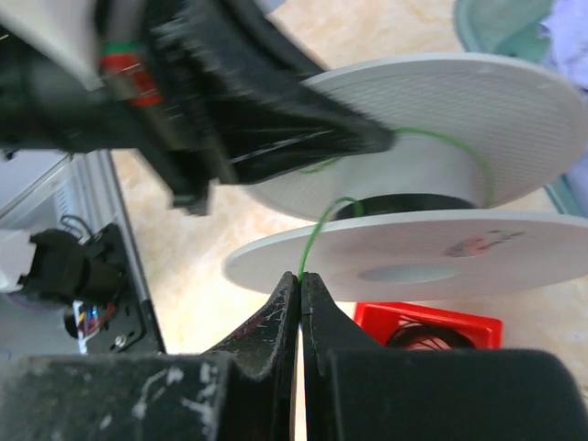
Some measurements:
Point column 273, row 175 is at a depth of 19.7 cm.
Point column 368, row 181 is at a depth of 20.3 cm.
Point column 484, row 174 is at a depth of 22.8 cm.
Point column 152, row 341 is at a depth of 53.6 cm.
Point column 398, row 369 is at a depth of 3.2 cm.
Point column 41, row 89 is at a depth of 13.8 cm.
